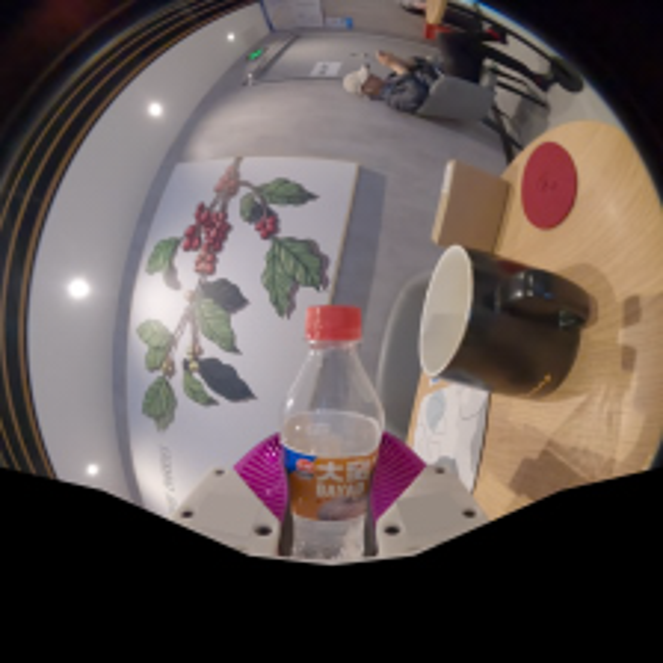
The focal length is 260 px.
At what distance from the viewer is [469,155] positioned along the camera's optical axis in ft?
3.776

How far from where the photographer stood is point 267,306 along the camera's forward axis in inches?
46.21

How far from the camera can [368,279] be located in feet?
3.851

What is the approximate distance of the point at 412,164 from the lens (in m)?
1.167

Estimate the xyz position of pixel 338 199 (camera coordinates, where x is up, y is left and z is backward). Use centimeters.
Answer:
(63.7, -3.6, -115.6)

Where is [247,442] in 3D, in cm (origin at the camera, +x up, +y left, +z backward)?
(-57.2, 43.0, -118.3)

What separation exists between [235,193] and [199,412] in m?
1.187

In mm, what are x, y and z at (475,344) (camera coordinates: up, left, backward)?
(-8, -76, -123)

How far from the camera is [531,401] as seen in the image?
15.8 cm

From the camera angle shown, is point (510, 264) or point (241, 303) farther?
point (241, 303)

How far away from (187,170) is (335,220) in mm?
1068

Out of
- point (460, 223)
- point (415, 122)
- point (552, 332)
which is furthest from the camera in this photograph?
point (415, 122)

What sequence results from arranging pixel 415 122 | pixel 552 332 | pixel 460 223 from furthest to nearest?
1. pixel 415 122
2. pixel 460 223
3. pixel 552 332

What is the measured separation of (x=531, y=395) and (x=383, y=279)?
106.9 centimetres

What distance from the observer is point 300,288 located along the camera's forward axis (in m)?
1.165

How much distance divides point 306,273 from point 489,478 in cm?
109.5

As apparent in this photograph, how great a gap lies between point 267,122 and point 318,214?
2.832 feet

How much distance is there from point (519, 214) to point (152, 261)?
5.414 ft

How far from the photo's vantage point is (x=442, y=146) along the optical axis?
115.8 cm

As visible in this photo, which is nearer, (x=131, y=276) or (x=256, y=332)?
(x=256, y=332)

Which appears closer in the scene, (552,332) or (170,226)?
(552,332)

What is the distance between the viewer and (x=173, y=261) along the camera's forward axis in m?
1.210

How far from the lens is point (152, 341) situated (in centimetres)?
121.6
